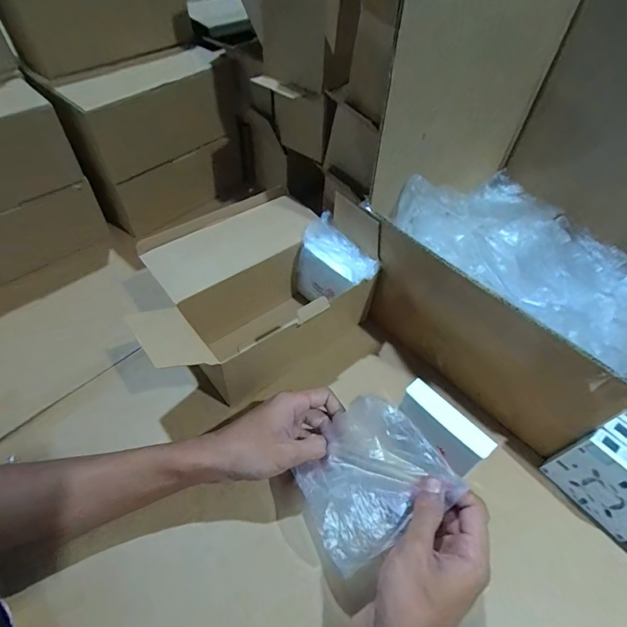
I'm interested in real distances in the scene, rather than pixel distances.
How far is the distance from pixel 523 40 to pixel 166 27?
44.7cm

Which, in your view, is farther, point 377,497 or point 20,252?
point 20,252

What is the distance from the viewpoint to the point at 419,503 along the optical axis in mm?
310

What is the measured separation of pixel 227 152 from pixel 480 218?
0.40m

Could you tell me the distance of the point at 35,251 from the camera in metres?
0.51

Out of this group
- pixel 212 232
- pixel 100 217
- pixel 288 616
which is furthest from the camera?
pixel 100 217

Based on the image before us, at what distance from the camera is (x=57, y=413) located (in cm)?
41.1

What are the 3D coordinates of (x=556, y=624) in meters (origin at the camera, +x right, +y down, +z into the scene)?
(0.201, 0.257, 0.318)

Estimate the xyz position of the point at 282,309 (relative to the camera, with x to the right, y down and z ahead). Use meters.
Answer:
(-0.042, -0.005, 0.525)

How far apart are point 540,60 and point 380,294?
330mm

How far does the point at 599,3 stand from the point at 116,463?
67.0 cm

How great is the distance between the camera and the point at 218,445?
335 millimetres

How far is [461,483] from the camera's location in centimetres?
31.2

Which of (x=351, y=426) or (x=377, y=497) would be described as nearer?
(x=377, y=497)

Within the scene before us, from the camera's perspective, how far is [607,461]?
0.34 meters

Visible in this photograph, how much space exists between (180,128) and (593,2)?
50.5 cm

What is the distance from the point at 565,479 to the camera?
0.38 metres

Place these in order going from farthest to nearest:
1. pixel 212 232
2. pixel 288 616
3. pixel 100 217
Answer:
pixel 100 217 → pixel 212 232 → pixel 288 616

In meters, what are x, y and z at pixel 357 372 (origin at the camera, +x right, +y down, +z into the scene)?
(0.055, 0.072, 0.472)

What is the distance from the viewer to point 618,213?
0.50m

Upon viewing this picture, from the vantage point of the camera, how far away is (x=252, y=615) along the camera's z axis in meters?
0.31

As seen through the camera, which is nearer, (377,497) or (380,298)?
(377,497)

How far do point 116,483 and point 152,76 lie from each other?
0.49 meters
